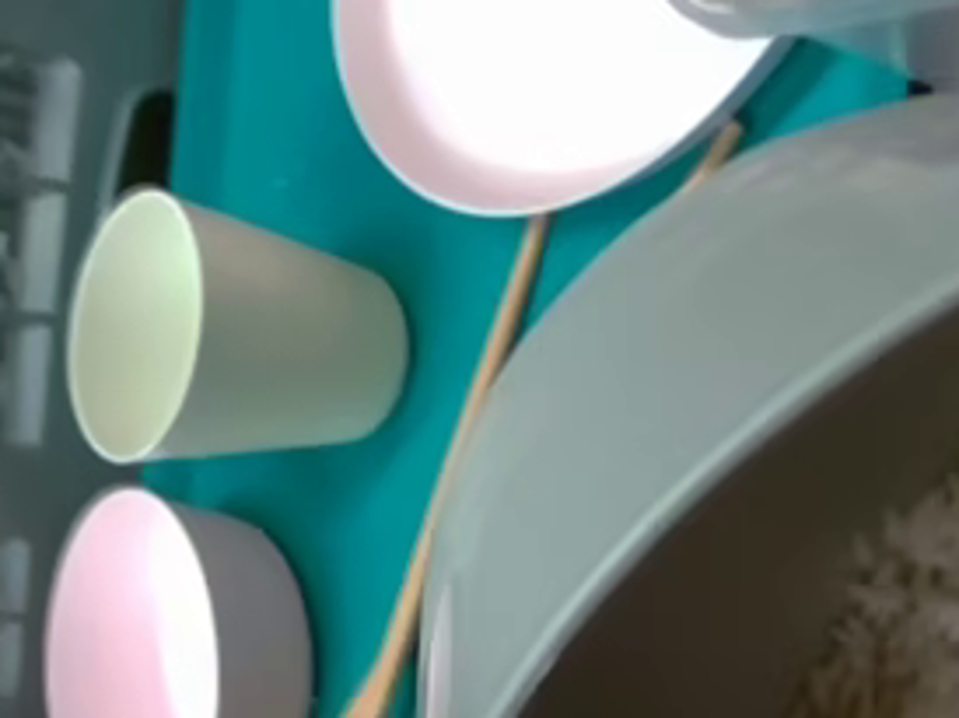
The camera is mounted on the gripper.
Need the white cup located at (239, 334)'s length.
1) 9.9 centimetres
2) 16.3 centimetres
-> 1
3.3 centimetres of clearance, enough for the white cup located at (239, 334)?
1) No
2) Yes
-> 1
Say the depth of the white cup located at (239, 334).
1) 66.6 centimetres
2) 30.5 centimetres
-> 2
